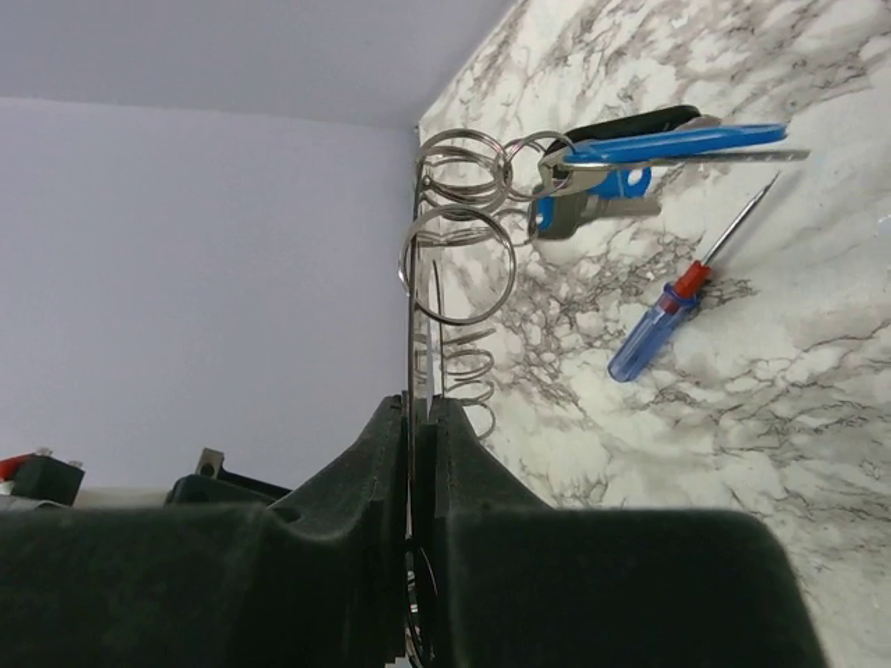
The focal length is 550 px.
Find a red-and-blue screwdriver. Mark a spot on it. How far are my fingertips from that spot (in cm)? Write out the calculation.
Where the fingertips would meet: pixel (428, 409), depth ≈ 14.9 cm
Red-and-blue screwdriver: pixel (678, 298), depth ≈ 37.5 cm
Ahead = object depth - fingertip depth = 37.5 - 14.9 = 22.6 cm
Right of the fingertips ≈ 16.4 cm
Down from the fingertips ≈ -4.7 cm
Straight-line distance = sqrt(ahead^2 + right^2 + down^2) = sqrt(22.6^2 + 16.4^2 + (-4.7)^2) = 28.3 cm
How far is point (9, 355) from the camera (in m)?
0.676
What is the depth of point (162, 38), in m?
0.606
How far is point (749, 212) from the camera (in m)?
0.338
